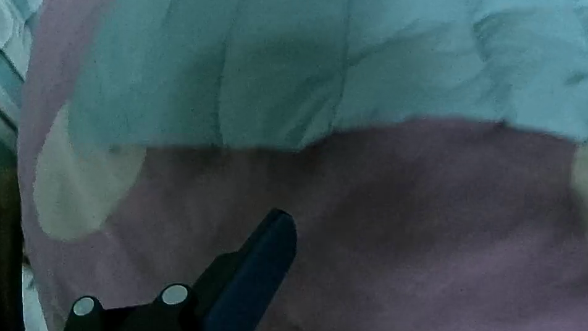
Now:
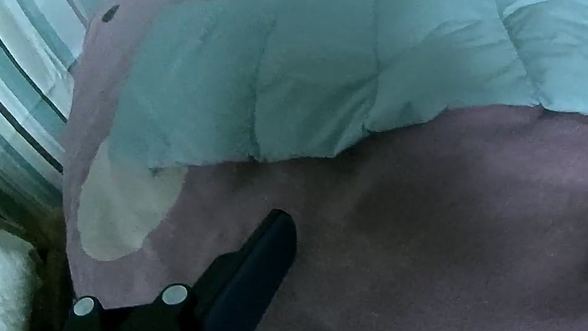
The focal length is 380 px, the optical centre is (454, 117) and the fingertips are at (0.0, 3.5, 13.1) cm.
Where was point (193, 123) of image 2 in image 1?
[156, 101]
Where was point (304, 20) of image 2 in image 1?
[275, 3]
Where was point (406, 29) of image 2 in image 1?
[377, 24]
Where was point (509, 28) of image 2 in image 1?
[479, 35]
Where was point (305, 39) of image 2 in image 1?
[274, 24]
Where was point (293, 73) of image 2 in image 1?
[260, 59]
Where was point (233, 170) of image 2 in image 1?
[194, 155]
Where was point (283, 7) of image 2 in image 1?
out of view
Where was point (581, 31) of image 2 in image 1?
[549, 45]
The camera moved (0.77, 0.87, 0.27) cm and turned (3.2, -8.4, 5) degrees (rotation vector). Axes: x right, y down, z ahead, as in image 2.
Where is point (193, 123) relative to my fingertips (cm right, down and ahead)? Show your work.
Match in image 1: (156, 101)
Lens distortion: too large to triangulate
Depth by eye ~ 14.2 cm
Right of the camera ~ -11.8 cm
Down from the camera ~ 0.3 cm
From the fingertips = (right, down, depth) - fingertips = (-11.8, 0.3, 14.2) - (0.0, 3.5, 13.1) = (-11.8, -3.2, 1.1) cm
Between the fingers? no
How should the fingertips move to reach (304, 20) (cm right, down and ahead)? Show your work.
Match in image 1: (275, 3)
Lens distortion: too large to triangulate
Depth by eye ~ 16.0 cm
Right of the camera ~ -6.8 cm
Down from the camera ~ -4.4 cm
From the fingertips = (right, down, depth) - fingertips = (-6.8, -4.4, 16.0) - (0.0, 3.5, 13.1) = (-6.8, -7.9, 2.9) cm
Between the fingers? no
